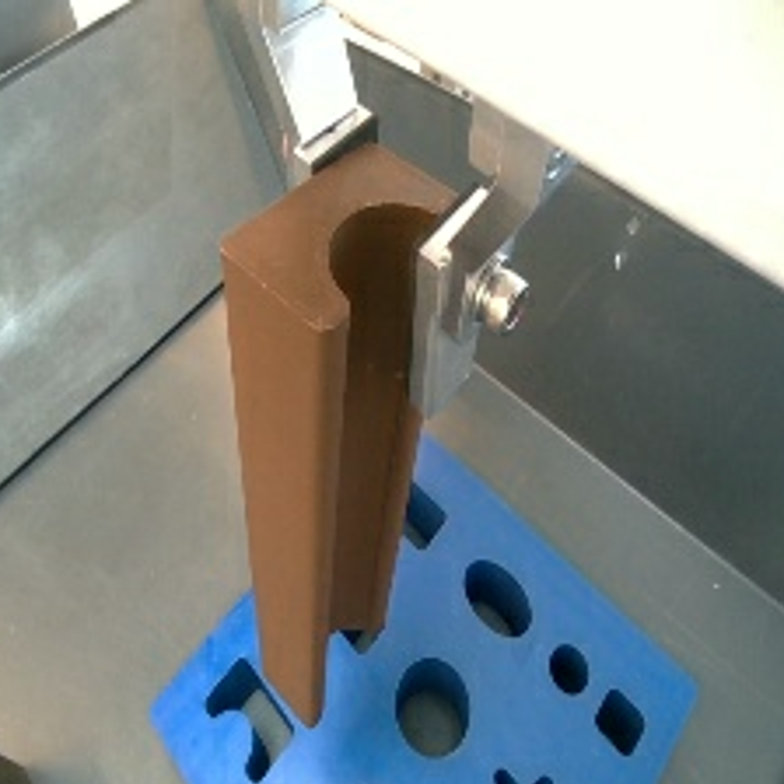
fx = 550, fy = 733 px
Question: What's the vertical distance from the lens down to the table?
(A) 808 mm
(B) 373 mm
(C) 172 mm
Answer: B

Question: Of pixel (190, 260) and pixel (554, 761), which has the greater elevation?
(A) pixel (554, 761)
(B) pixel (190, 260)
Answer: A

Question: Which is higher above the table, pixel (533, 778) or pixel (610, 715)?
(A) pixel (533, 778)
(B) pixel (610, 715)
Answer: A

